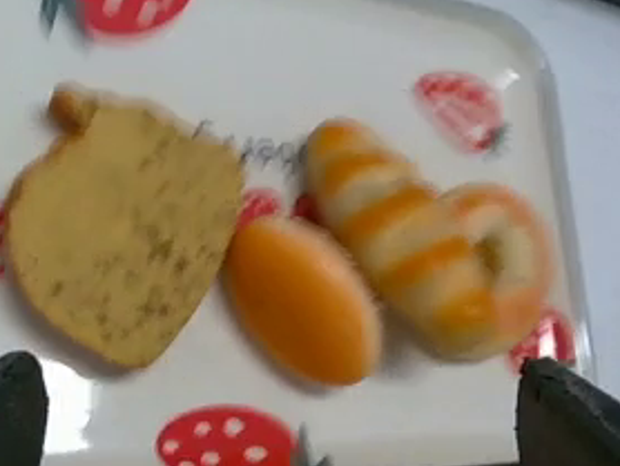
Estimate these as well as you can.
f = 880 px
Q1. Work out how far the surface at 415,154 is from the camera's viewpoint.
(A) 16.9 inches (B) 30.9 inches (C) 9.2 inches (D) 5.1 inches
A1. A

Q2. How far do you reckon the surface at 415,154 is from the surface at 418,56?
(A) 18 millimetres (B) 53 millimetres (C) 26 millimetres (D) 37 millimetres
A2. B

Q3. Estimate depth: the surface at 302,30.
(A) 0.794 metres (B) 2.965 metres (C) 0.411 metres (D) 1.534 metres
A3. C

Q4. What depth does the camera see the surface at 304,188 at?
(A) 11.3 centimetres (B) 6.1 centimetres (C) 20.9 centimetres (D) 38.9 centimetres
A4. D

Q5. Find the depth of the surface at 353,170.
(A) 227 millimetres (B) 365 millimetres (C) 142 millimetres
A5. B

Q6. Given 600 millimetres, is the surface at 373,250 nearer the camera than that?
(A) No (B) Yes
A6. B

